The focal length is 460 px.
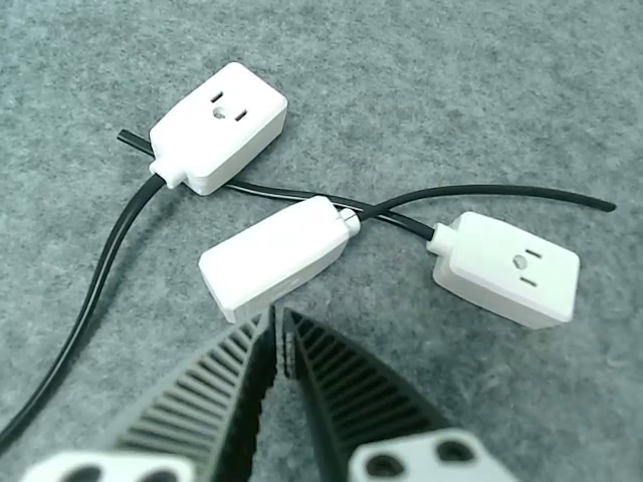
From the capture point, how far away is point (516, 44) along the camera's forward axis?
0.650 feet

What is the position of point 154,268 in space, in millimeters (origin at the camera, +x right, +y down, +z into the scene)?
(-48, 10, 139)

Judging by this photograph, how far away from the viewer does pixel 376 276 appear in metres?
0.152

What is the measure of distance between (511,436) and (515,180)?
92mm

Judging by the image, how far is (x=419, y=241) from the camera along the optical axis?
6.28 inches

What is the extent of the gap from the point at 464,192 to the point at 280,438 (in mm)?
103

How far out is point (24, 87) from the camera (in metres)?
0.147

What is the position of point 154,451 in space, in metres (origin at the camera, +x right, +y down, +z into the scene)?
(-0.026, 0.036, 0.077)

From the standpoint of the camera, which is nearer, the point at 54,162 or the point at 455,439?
the point at 455,439

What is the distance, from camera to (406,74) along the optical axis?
181mm

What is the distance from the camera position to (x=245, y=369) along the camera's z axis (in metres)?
0.099

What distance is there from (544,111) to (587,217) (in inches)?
1.85

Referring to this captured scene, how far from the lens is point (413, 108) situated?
0.578ft

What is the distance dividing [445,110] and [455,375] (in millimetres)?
99

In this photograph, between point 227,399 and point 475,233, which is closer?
point 227,399

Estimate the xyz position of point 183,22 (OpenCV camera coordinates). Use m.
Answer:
(-0.046, -0.077, 0.166)

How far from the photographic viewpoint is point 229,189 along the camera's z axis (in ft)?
0.494

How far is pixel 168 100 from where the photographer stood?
0.155m

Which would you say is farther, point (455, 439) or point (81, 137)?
point (81, 137)

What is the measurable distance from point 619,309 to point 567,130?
0.074 metres
